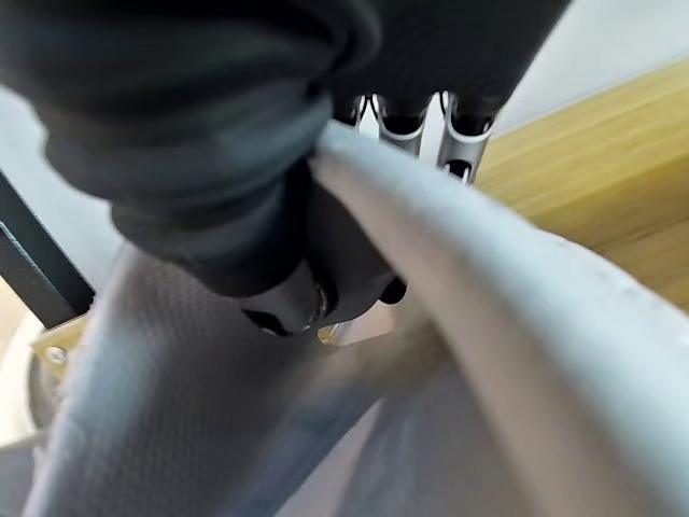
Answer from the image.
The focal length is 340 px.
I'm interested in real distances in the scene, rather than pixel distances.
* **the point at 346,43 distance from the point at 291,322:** 56 millimetres.
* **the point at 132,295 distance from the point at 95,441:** 34 millimetres.
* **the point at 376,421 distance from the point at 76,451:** 95 millimetres.
